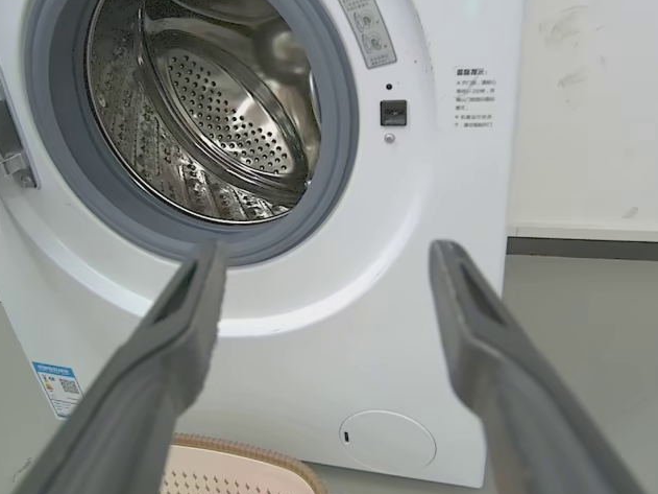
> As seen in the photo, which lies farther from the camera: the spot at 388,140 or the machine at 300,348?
The machine at 300,348.
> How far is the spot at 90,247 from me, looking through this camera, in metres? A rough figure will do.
0.60 m.
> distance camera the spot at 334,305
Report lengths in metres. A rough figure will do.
0.54 m.
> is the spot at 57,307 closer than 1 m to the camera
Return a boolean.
True
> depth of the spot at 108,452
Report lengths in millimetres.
67 mm.
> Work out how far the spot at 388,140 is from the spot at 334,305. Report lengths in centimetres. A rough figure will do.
18 cm.
